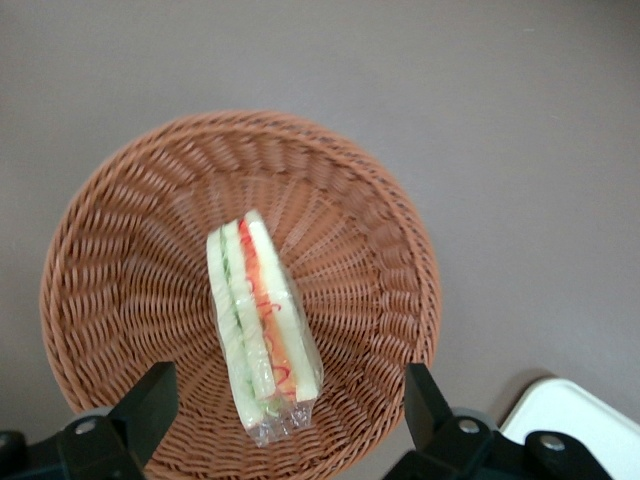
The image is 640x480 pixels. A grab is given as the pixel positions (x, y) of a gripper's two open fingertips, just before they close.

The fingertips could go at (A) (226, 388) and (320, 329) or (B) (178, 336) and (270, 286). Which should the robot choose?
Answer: A

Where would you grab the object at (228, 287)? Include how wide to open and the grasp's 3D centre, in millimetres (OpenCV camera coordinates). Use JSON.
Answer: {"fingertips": [[216, 361], [312, 317]], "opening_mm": 67, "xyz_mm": [-37, 61, 249]}

